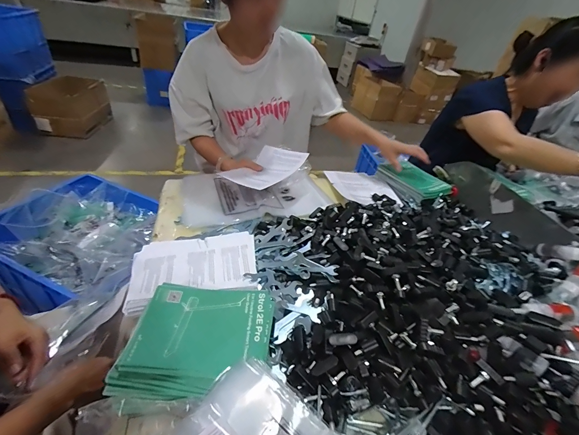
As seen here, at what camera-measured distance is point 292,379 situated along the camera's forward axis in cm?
39.5

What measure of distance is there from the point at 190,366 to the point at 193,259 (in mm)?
231

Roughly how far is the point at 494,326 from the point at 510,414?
0.106 m

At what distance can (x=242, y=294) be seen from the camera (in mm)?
453

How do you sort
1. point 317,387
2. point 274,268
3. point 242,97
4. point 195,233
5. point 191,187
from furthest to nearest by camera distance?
point 242,97 → point 191,187 → point 195,233 → point 274,268 → point 317,387

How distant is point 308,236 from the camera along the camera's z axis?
60.6cm

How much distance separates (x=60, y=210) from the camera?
3.806ft

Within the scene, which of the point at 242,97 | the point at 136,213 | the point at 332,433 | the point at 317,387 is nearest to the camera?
the point at 332,433

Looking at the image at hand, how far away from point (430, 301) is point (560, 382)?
168 millimetres

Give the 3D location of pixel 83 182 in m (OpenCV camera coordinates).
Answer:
(-0.916, -0.157, 1.289)

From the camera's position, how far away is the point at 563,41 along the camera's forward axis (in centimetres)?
86.5

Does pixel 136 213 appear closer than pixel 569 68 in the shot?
No

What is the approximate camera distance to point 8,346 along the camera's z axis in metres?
0.426

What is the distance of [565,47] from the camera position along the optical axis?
0.862 metres

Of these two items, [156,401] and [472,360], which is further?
[472,360]

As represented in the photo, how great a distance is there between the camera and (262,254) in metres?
0.585

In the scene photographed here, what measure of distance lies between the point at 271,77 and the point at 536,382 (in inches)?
35.52

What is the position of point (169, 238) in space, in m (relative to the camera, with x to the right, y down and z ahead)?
(-0.255, 0.044, 0.618)

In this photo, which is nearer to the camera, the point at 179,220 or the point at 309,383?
the point at 309,383

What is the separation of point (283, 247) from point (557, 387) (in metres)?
0.443

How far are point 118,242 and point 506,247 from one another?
1.158 m

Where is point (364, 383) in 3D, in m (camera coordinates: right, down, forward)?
(0.102, 0.226, 0.395)

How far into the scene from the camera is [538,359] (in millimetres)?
392
